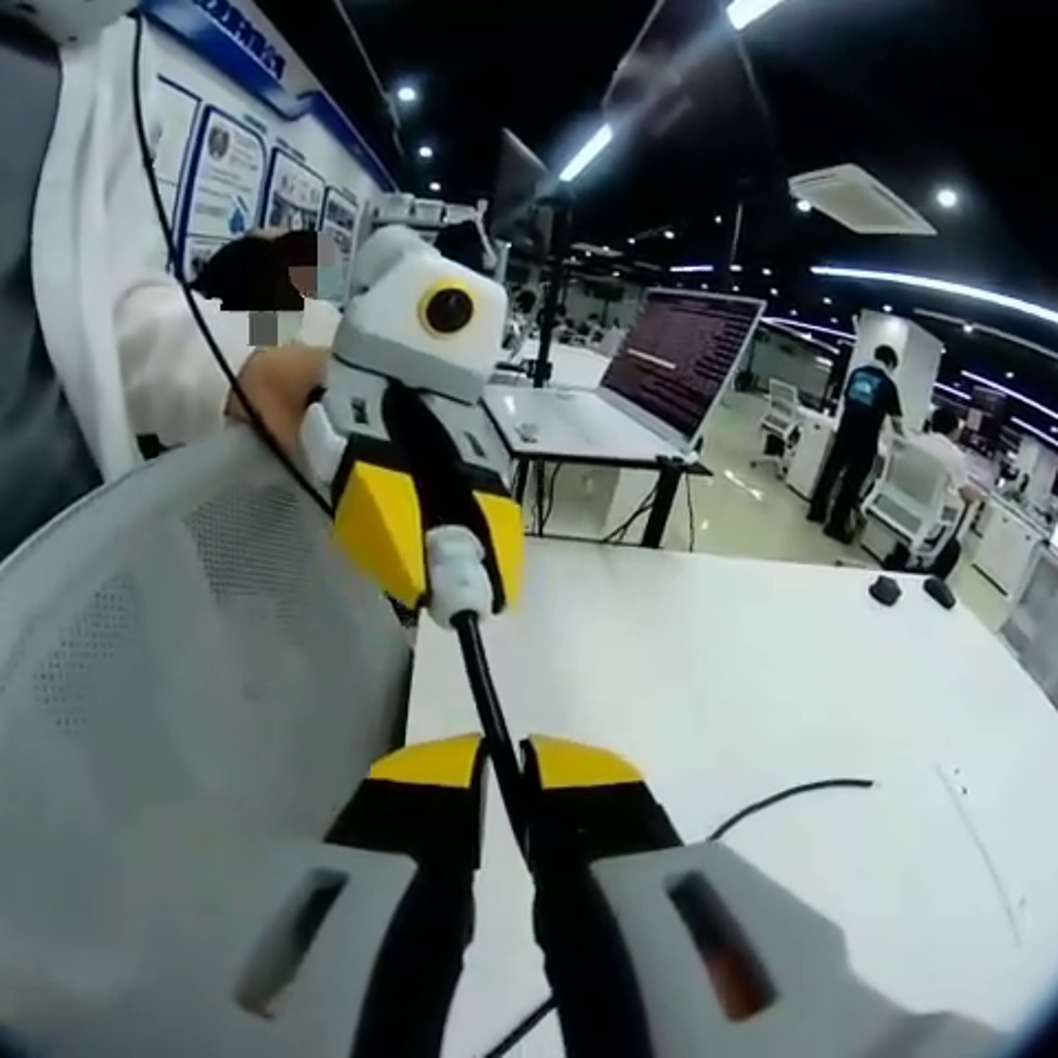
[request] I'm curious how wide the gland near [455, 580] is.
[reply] Around 1.8 centimetres across.
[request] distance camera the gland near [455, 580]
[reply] The depth is 13.4 centimetres.
